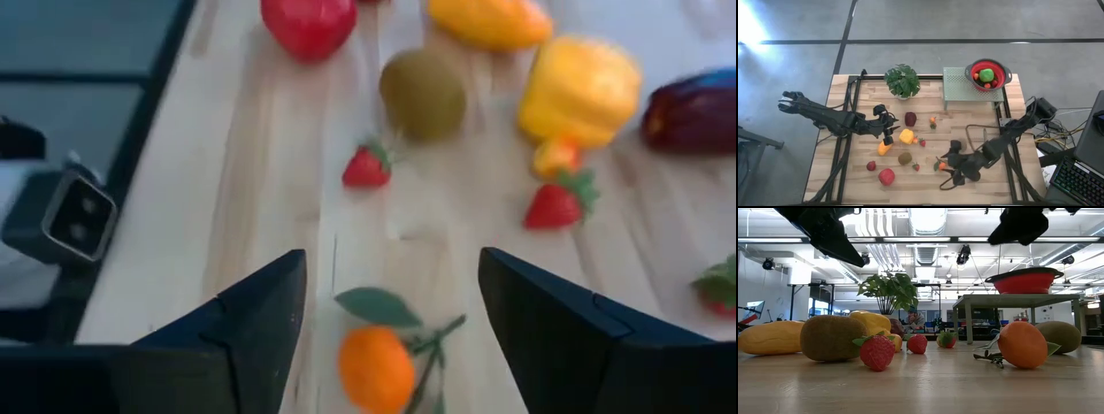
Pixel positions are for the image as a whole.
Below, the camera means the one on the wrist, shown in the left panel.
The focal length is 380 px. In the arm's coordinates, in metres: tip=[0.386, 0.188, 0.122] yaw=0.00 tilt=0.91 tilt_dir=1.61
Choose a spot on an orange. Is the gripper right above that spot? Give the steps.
Orange: at (376, 368)
Spot straight below the gripper: (396, 338)
Error right in the picture ≈ -0.010 m
Error up in the picture ≈ -0.014 m
Picture right, in the arm's axes = (cos(yaw), sin(yaw)) = (cos(0.00), sin(0.00)) = (1.000, 0.000)
Picture up, in the arm's axes = (-sin(yaw), cos(yaw)) = (0.000, 1.000)
Move = error right × picture right + error up × picture up = -0.010 × (1.000, 0.000) + (-0.014) × (0.000, 1.000) = (-0.010, -0.014) m
Goal = tip + move = (0.386, 0.188) + (-0.010, -0.014) = (0.376, 0.174) m
Length of the move = √((-0.010)² + (-0.014)²) = 0.017 m
Lined up (within 0.02 m)? 0.017 < 0.02, so yes
